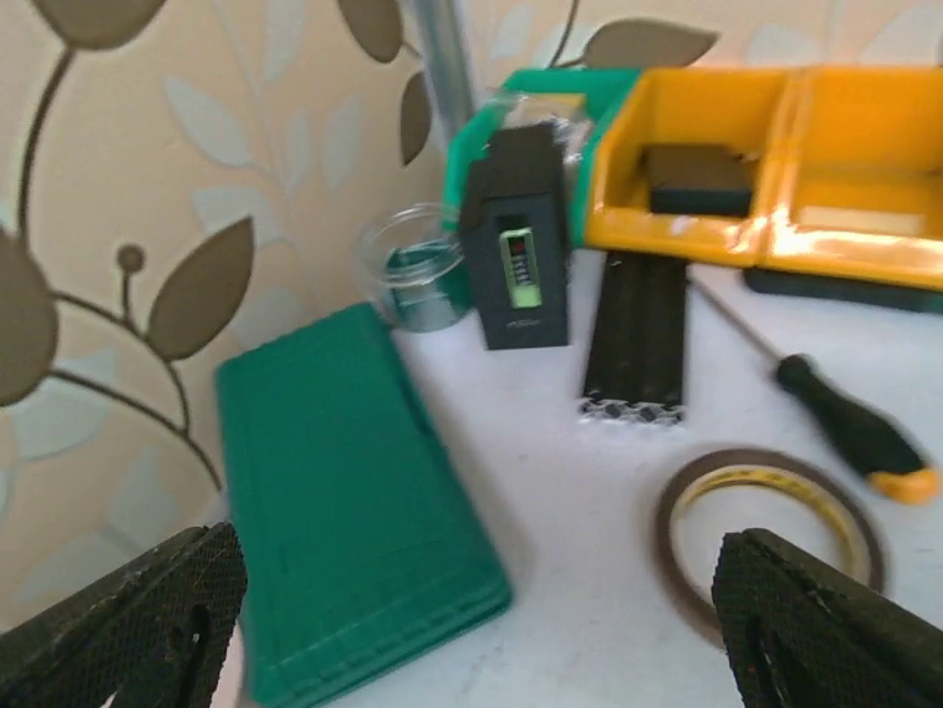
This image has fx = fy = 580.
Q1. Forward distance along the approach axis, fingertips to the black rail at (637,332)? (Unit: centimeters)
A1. 27.0 cm

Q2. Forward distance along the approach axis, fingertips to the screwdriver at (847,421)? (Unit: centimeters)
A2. 17.9 cm

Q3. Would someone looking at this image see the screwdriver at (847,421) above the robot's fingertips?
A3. yes

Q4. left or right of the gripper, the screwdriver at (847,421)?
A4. right

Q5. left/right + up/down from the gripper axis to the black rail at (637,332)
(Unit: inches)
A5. 3.8 in to the right / 2.8 in down

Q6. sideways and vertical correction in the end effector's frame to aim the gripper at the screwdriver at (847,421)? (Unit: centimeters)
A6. 18.5 cm to the right / 8.1 cm down

